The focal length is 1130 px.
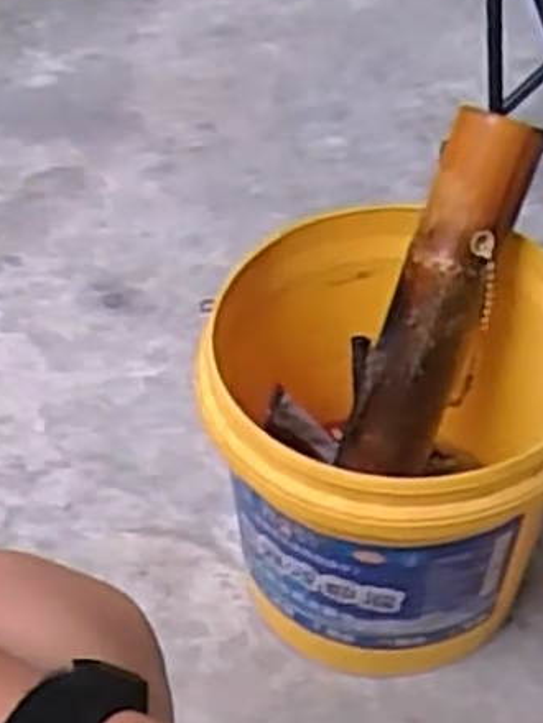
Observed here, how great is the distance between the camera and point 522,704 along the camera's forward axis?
0.825 meters

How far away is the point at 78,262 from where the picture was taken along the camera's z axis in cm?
116.7

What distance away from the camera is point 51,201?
1225 mm

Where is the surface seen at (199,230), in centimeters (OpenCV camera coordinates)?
(-7.5, -13.3, 121.5)

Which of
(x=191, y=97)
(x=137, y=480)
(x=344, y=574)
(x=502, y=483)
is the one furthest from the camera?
(x=191, y=97)

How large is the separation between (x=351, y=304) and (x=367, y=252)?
48 millimetres

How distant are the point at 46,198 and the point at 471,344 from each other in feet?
1.924

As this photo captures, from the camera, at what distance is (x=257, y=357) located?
35.11 inches

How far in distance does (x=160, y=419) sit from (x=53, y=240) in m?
0.273

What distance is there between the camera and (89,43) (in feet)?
4.632

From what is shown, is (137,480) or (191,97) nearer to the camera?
(137,480)

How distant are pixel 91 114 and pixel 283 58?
23.4 centimetres

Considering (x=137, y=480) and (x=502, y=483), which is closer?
(x=502, y=483)

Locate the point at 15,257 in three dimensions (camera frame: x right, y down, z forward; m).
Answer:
(-0.258, -0.102, 1.163)

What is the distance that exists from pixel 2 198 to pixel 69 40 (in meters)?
0.273

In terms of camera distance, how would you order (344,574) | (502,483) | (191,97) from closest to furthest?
1. (502,483)
2. (344,574)
3. (191,97)

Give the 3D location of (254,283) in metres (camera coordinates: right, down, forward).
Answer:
(-0.013, -0.055, 0.847)

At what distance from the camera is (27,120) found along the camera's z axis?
1331 millimetres

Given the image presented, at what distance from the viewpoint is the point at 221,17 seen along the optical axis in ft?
4.780

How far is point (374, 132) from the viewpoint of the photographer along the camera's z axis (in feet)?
4.394

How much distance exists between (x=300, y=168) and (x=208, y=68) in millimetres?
195

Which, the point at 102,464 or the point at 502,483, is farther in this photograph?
the point at 102,464

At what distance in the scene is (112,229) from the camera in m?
1.220
